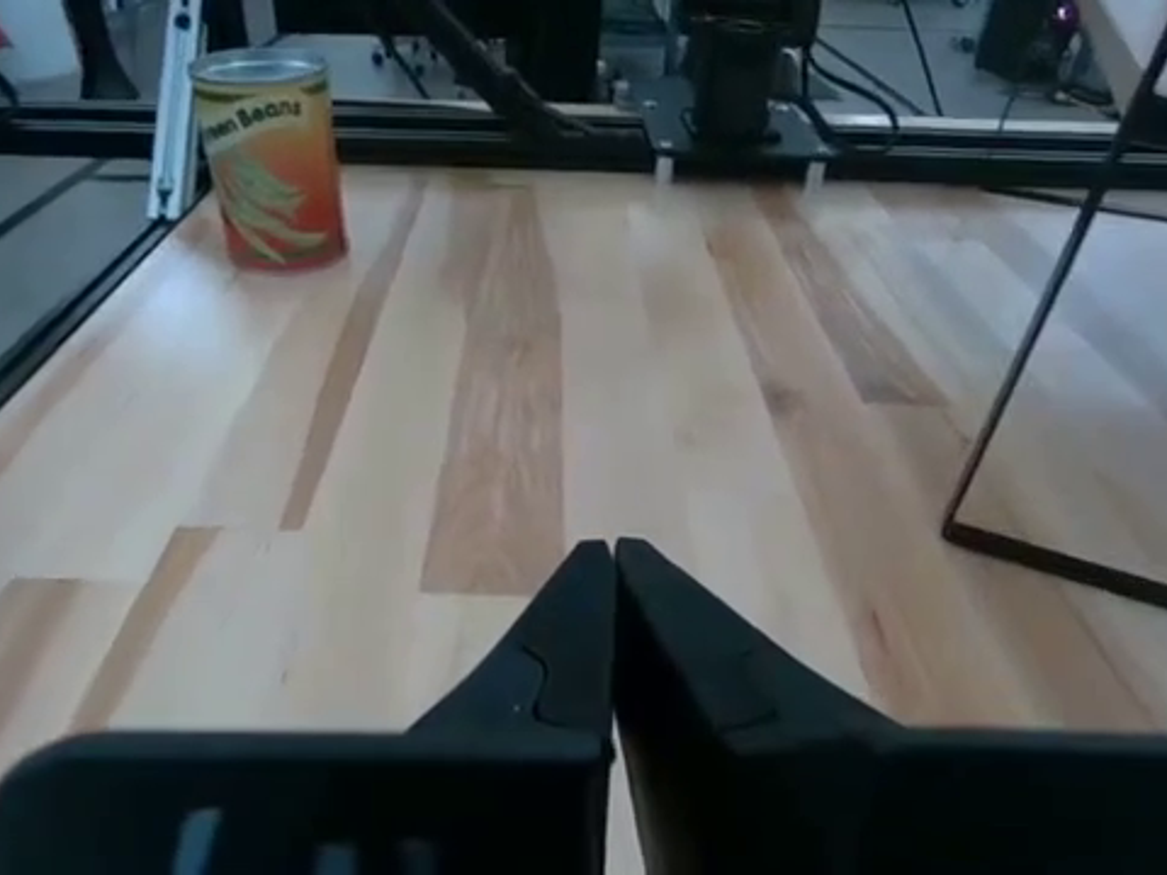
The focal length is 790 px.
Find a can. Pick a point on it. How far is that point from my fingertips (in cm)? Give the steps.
Where the fingertips would meet: at (607, 577), depth ~ 10.9 cm
Can: at (261, 86), depth ~ 37.8 cm
Forward = object depth - fingertip depth = 37.8 - 10.9 = 26.9 cm
Right of the fingertips ~ -14.0 cm
Down from the fingertips ~ -19.0 cm
Straight-line distance = sqrt(forward**2 + right**2 + down**2) = sqrt(26.9**2 + (-14.0)**2 + (-19.0)**2) = 35.8 cm
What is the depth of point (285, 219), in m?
0.415
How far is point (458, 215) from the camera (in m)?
0.508
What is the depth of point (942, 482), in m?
0.304
